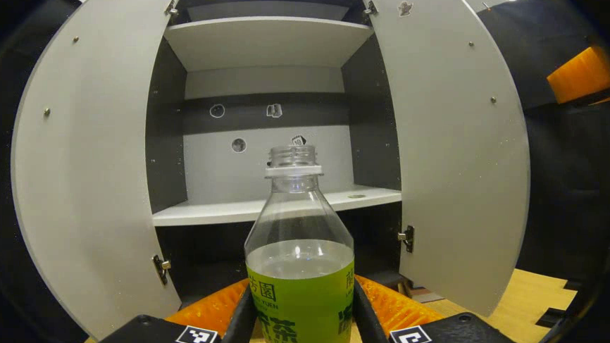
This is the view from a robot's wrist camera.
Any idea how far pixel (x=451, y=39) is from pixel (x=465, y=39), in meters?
0.029 m
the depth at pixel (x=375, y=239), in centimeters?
51.0 cm
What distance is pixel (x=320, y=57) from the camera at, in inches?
23.0 in
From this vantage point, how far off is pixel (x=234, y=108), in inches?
22.9 in
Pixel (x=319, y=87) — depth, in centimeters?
64.1 cm
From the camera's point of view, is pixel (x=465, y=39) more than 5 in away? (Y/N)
Y
